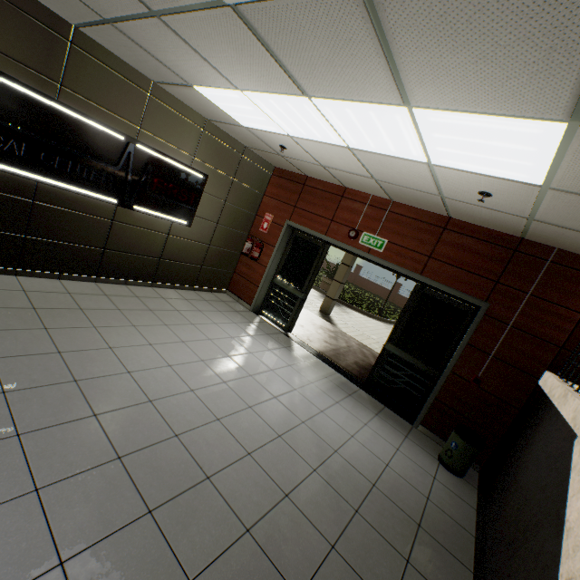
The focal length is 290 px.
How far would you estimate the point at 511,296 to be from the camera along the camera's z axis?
13.6ft

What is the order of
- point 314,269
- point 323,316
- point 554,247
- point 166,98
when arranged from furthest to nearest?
point 323,316, point 314,269, point 166,98, point 554,247

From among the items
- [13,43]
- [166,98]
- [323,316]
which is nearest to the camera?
[13,43]

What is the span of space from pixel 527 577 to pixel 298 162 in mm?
5721

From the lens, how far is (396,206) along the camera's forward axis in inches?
203

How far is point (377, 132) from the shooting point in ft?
9.26

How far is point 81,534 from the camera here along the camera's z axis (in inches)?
67.6

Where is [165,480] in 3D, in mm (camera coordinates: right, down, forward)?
(-956, 1463, 2225)

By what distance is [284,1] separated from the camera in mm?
1686

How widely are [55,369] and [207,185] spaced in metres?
4.11

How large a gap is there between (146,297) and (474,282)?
17.9ft

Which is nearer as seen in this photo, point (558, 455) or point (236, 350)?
point (558, 455)

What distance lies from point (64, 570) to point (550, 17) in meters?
3.46

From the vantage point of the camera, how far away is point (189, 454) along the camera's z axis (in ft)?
8.30

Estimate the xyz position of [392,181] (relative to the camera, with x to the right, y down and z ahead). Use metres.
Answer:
(1.46, -1.53, 4.11)

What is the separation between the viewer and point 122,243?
5.00m

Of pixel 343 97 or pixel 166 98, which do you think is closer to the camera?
pixel 343 97

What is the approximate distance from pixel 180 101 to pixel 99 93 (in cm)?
120

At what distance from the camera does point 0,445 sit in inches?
78.2

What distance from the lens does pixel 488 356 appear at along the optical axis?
168 inches

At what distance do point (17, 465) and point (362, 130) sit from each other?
3.87 meters

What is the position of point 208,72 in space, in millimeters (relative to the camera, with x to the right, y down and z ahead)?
(-877, -2348, 3137)

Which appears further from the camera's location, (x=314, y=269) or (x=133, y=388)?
(x=314, y=269)
